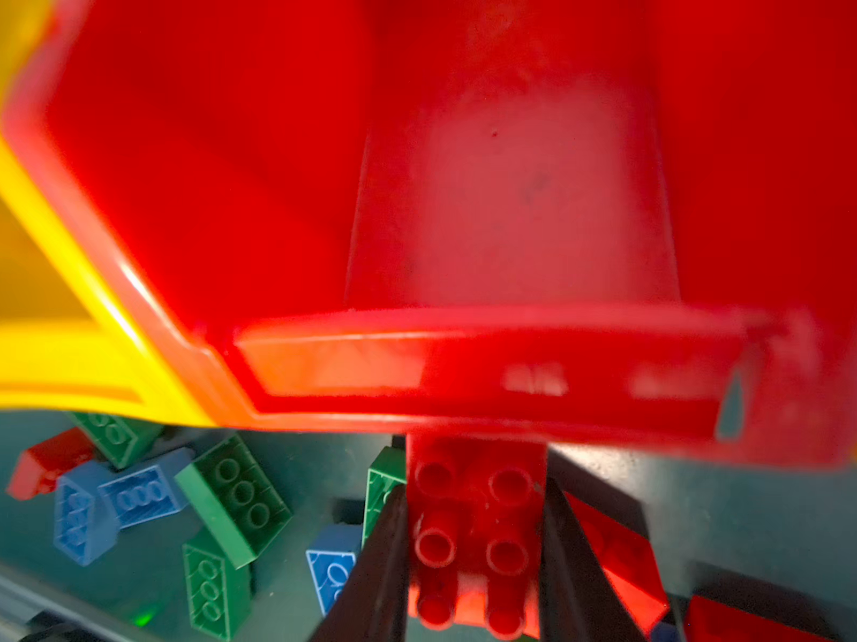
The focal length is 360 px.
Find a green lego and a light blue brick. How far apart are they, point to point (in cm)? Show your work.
Green lego: pixel (229, 491), depth ≈ 21.3 cm
Light blue brick: pixel (143, 496), depth ≈ 23.7 cm
Difference across the image ≈ 7.3 cm
Depth difference = 23.7 - 21.3 = 2.4 cm
Straight-line distance = √(difference across the image² + depth difference²) = √(7.3² + 2.4²) = 7.7 cm
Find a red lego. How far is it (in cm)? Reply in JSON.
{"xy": [61, 453], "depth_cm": 26.0}
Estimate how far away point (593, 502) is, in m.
0.18
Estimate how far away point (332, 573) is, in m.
0.20
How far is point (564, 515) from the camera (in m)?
0.07
